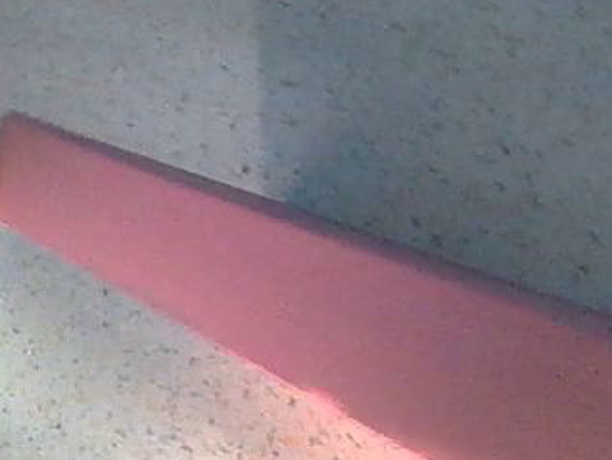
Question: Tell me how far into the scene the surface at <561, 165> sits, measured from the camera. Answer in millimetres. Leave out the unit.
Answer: 240

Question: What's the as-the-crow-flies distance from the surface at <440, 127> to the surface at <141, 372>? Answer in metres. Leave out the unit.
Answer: 0.181

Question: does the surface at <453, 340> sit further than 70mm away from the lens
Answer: Yes

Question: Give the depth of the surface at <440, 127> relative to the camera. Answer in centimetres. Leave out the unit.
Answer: 27.0

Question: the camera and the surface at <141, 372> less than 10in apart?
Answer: No

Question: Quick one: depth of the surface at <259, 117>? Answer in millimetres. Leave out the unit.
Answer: 328

